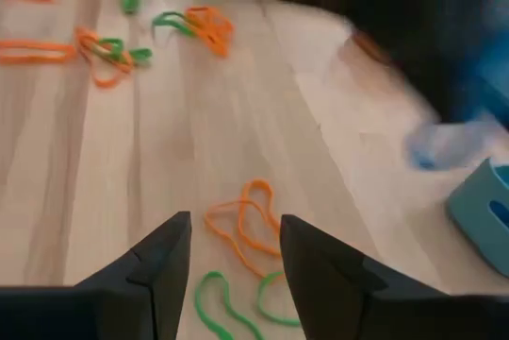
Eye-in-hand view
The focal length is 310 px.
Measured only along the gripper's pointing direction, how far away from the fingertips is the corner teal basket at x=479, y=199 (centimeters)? 14
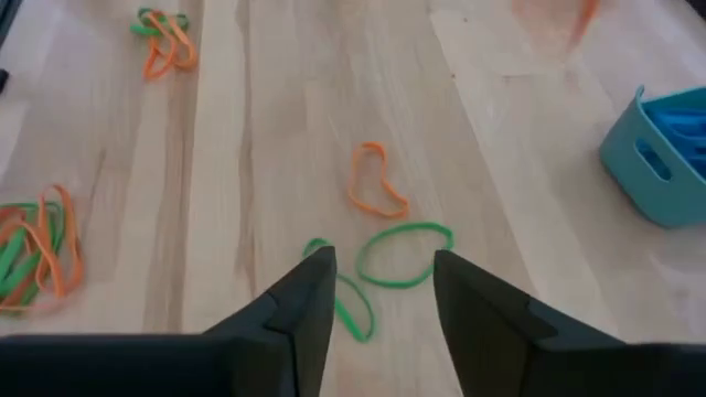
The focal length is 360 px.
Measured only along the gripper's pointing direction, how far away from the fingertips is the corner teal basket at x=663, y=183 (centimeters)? 13
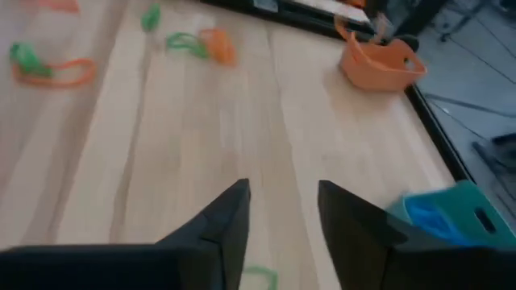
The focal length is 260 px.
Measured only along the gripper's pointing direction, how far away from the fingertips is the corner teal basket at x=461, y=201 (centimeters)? 21
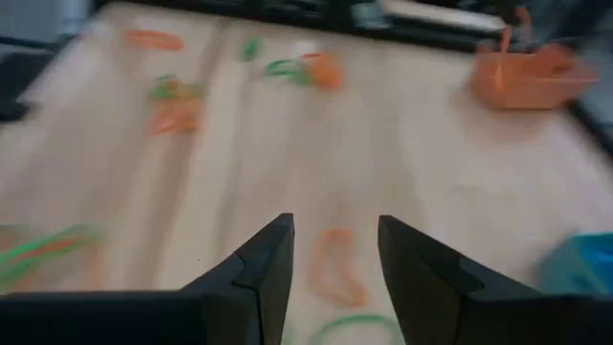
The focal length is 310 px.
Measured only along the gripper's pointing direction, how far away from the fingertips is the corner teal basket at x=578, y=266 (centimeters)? 11
